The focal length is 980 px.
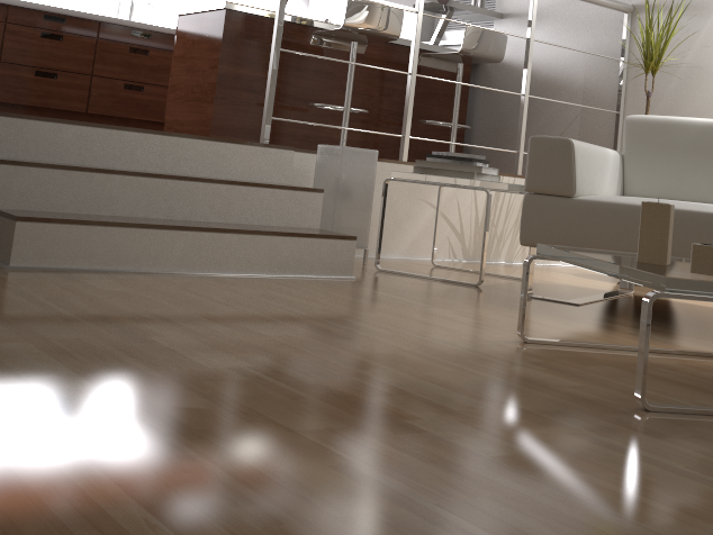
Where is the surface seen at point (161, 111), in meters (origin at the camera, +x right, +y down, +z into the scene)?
(-1.40, -1.10, 7.04)

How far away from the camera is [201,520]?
1137 mm

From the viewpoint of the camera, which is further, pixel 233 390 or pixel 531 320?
pixel 531 320

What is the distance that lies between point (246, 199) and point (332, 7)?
4778 millimetres

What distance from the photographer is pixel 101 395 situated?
1619mm

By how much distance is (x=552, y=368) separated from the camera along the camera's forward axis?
2260mm

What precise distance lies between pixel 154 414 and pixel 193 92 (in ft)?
14.1

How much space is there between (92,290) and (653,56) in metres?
3.10

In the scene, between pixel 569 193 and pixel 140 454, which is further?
pixel 569 193

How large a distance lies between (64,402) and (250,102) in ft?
13.6

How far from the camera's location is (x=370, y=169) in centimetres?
413

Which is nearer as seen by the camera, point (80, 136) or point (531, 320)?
point (531, 320)

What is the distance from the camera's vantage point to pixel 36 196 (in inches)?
125

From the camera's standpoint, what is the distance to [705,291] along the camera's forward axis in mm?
1909

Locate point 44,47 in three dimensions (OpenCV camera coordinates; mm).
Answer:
(-2084, -1450, 6499)

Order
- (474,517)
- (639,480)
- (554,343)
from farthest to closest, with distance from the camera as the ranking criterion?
1. (554,343)
2. (639,480)
3. (474,517)

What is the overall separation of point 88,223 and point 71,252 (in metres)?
0.10

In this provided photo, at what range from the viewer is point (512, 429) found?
167cm

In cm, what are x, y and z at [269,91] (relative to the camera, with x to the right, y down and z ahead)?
(-38, -74, 418)

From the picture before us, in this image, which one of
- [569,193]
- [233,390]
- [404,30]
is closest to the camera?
[233,390]

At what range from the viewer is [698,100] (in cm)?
508

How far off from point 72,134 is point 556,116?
3.33m

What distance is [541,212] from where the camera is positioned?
136 inches
